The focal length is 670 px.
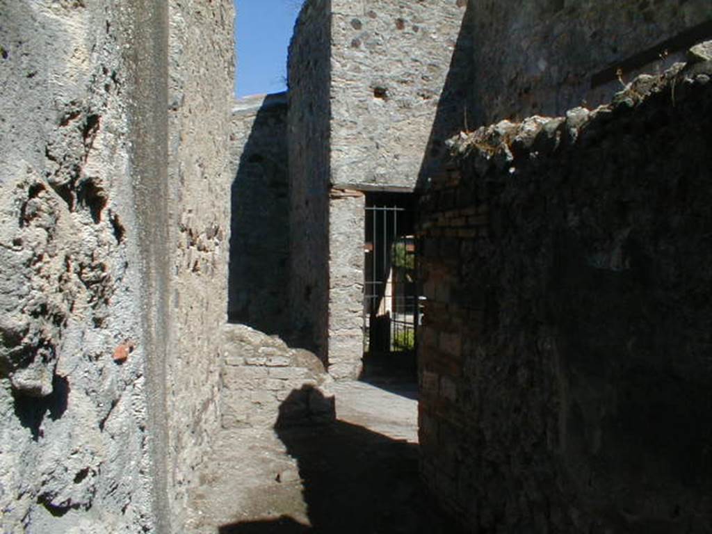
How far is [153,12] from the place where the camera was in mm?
1943

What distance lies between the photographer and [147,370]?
1709 millimetres

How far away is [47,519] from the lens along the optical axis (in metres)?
1.20

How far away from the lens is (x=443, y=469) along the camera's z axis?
4.23 m

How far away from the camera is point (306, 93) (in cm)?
1030

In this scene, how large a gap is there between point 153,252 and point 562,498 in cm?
214

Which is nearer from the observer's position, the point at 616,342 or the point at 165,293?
the point at 165,293

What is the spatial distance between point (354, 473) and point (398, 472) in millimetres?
318

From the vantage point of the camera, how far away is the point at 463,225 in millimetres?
4047

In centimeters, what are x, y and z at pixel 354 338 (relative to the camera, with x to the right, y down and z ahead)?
(-1, 94, 895)

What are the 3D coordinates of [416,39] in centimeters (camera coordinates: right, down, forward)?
(84, -316, 938)

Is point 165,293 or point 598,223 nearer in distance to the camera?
point 165,293

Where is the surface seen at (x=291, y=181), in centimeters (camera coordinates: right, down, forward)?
(-111, -147, 1167)

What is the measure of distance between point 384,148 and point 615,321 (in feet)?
22.2

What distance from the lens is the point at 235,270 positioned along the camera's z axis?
11992mm

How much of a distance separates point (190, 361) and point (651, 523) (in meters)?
2.48

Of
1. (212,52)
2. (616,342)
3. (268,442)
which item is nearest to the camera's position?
(616,342)

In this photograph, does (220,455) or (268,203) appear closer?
(220,455)

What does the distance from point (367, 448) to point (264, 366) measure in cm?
119

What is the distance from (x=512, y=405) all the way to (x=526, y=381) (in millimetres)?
199

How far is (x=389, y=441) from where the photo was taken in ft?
18.9

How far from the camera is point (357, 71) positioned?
29.7 ft

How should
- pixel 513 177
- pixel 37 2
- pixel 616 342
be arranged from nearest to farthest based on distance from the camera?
1. pixel 37 2
2. pixel 616 342
3. pixel 513 177
